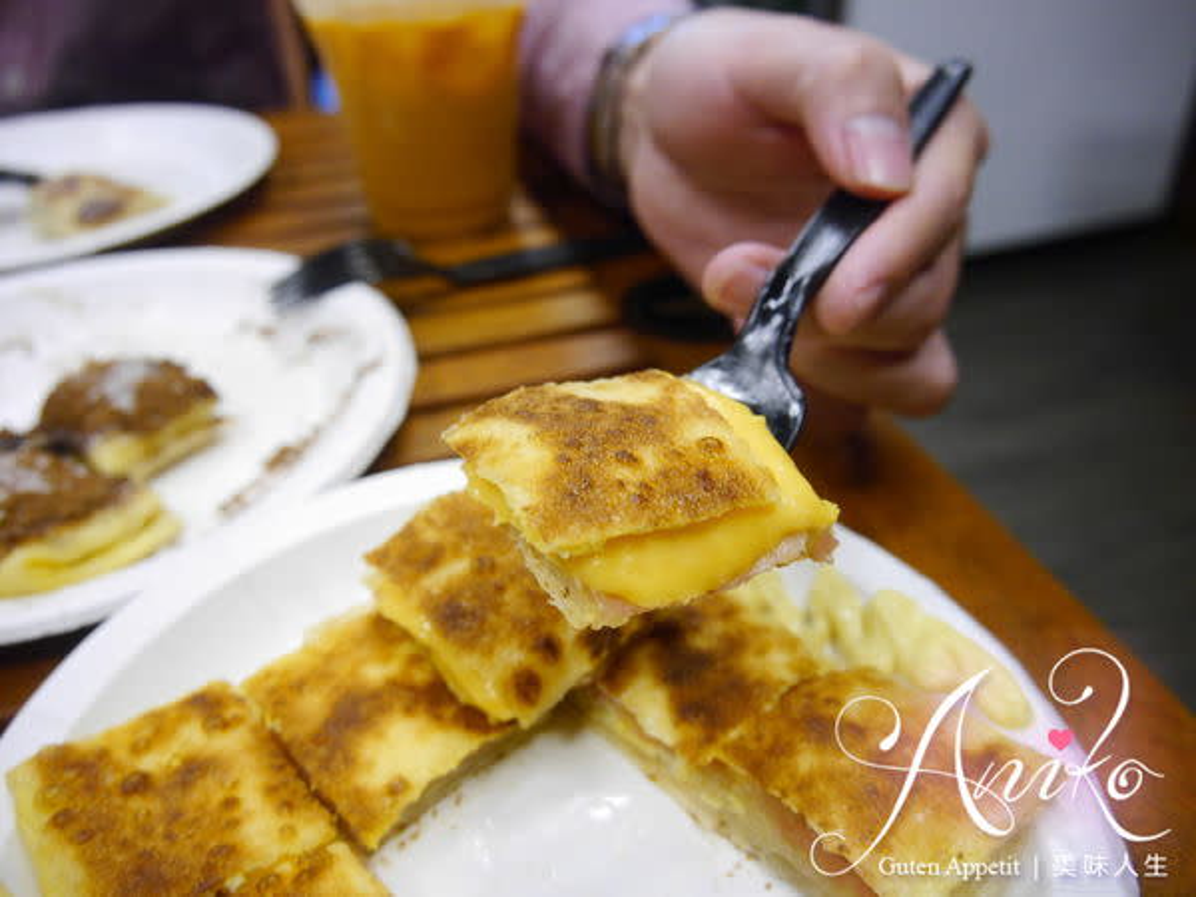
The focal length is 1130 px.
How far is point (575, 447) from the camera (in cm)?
18.8
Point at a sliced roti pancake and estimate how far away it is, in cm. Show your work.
Position in the image: (636, 491)
Edges: (449, 443), (828, 527)
Size in the image = √((828 - 449)² + (527 - 443)²) = 388 px
Physical size ≈ 6.4 cm
Depth = focal length · physical size / size in the image = 1130 · 6.4 / 388 = 18.6 cm
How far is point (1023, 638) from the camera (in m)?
0.21
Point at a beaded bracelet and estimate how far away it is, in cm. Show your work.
Position in the image: (612, 104)
Edges: (595, 192), (642, 18)
Size in the image = √((642 - 595)² + (192 - 18)²) = 180 px
Physical size ≈ 5.8 cm
Depth = focal length · physical size / size in the image = 1130 · 5.8 / 180 = 36.4 cm
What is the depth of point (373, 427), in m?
0.26
